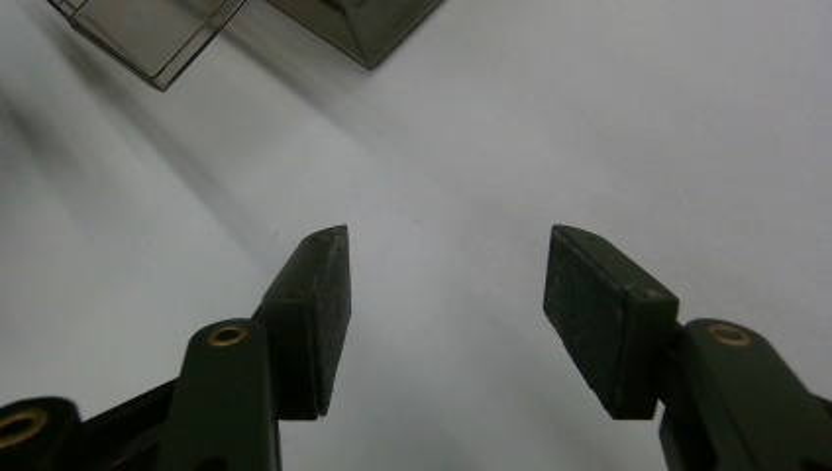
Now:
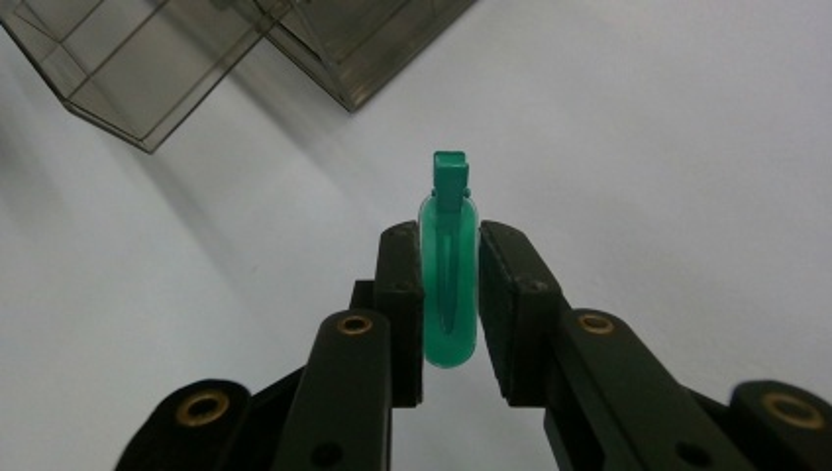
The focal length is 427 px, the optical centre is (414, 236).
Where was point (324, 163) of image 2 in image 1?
[344, 123]
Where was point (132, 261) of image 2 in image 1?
[142, 238]
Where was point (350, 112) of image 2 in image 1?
[368, 70]
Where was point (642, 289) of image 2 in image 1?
[702, 223]
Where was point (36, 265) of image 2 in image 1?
[40, 250]
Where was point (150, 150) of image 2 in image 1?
[162, 87]
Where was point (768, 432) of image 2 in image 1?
on the gripper
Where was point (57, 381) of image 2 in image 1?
[63, 368]
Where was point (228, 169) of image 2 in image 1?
[242, 137]
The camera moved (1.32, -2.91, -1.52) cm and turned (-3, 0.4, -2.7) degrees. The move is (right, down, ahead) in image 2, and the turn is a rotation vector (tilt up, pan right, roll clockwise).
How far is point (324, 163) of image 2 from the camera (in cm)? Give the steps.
Same point in image 1: (344, 123)
Lens distortion: small
Corrected for the turn = (344, 123) rotated by (3, -0.4, 2.7) degrees = (346, 95)
Shift in y = 95 − 163 = -68 px
Pixels from centre = 95 − 236 = -141 px
Depth = (focal length × move down − pixels from centre × move ahead) ÷ shift = (427 × (-2.91) − (-141) × (-1.52)) ÷ (-68) = (-1242.57 − 214.32) ÷ (-68) = -1456.89 ÷ (-68) = 21.4 cm
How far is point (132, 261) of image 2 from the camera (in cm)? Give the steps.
Same point in image 1: (142, 238)
Lens distortion: small
Corrected for the turn = (142, 238) rotated by (3, -0.4, 2.7) degrees = (138, 203)
Shift in y = 203 − 261 = -58 px
Pixels from centre = 203 − 236 = -33 px
Depth = (focal length × move down − pixels from centre × move ahead) ÷ shift = (427 × (-2.91) − (-33) × (-1.52)) ÷ (-58) = (-1242.57 − 50.16) ÷ (-58) = -1292.73 ÷ (-58) = 22.3 cm
